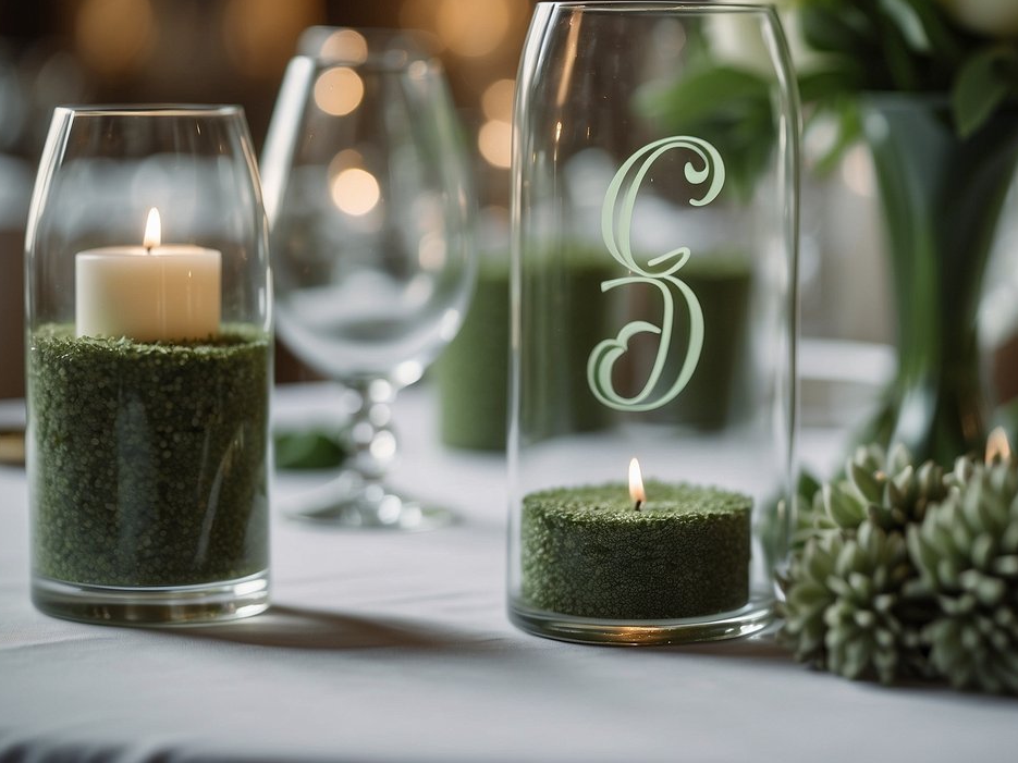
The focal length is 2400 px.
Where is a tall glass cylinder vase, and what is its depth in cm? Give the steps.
Pixel: (651, 321)
Opposite edges: (640, 643), (657, 10)
Size in pixels = sqrt((657 - 640)^2 + (643 - 10)^2) = 633 px
True size: about 20.7 cm
Distance = focal length * true size / size in pixels = 2400 * 20.7 / 633 = 78.5 cm
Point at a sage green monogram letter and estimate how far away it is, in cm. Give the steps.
Pixel: (651, 274)
Opposite edges: (635, 409), (670, 137)
Size in pixels = sqrt((670 - 635)^2 + (409 - 137)^2) = 274 px
True size: about 8.7 cm
Distance = focal length * true size / size in pixels = 2400 * 8.7 / 274 = 76.2 cm
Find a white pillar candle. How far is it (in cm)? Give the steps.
Pixel: (149, 290)
Opposite edges: (75, 291), (221, 290)
Size in pixels = sqrt((221 - 75)^2 + (291 - 290)^2) = 146 px
True size: about 4.7 cm
Distance = focal length * true size / size in pixels = 2400 * 4.7 / 146 = 77.3 cm
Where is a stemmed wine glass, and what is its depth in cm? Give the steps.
Pixel: (368, 242)
Opposite edges: (360, 32), (377, 527)
Size in pixels = sqrt((377 - 360)^2 + (527 - 32)^2) = 495 px
True size: about 19.8 cm
Distance = focal length * true size / size in pixels = 2400 * 19.8 / 495 = 96.0 cm
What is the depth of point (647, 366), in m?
0.765
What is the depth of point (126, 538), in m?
0.760
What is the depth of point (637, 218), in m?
0.764
